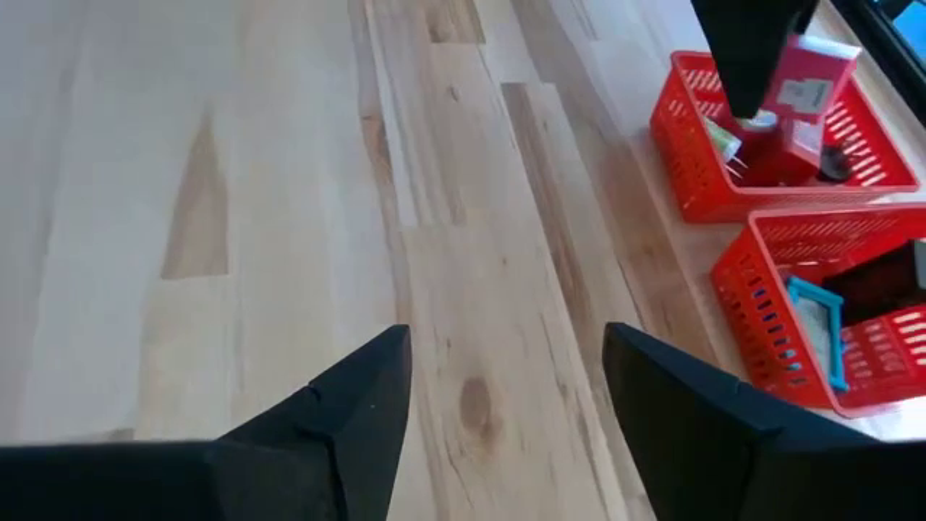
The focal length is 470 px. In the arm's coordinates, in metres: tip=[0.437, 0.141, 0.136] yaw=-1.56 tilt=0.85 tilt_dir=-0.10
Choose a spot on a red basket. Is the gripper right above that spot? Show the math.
Red basket: pixel (715, 201)
Going straight down, the gripper lands at: (454, 427)
Error right in the image ≈ 0.154 m
Error up in the image ≈ 0.131 m
Image right, in the arm's axes = (cos(yaw), sin(yaw)) = (cos(-1.56), sin(-1.56)) = (0.011, -1.000)
Image up, in the arm's axes = (-sin(yaw), cos(yaw)) = (1.000, 0.011)
Move = error right × image right + error up × image up = 0.154 × (0.011, -1.000) + 0.131 × (1.000, 0.011) = (0.133, -0.153) m
Goal = tip + move = (0.437, 0.141) + (0.133, -0.153) = (0.570, -0.012) m
Length of the move = √(0.133² + (-0.153)²) = 0.203 m
Lined up (within 0.02 m)? 0.203 ≥ 0.02, so no
